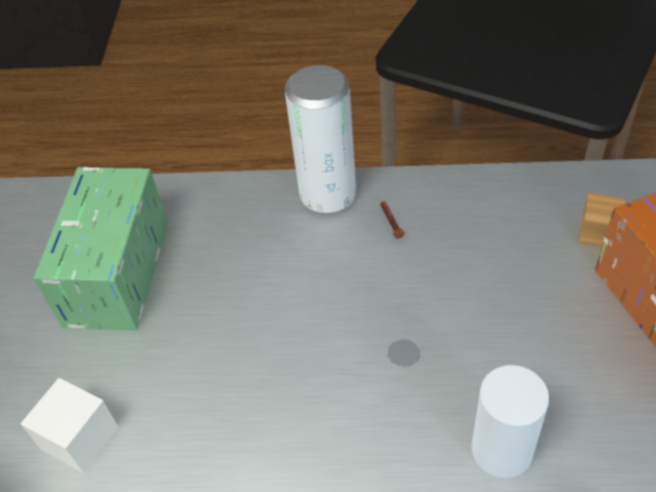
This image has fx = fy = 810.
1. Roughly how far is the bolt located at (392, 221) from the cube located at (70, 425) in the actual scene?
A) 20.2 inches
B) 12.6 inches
B)
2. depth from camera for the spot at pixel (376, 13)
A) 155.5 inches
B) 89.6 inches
B)
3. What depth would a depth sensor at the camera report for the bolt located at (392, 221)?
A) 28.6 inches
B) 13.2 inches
A)
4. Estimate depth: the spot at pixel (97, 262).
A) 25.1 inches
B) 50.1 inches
A)
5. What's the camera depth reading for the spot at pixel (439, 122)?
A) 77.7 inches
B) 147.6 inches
A)
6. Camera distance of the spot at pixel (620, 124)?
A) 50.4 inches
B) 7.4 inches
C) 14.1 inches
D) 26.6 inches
A)
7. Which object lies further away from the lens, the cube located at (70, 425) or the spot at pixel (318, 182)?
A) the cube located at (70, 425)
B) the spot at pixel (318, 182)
B)
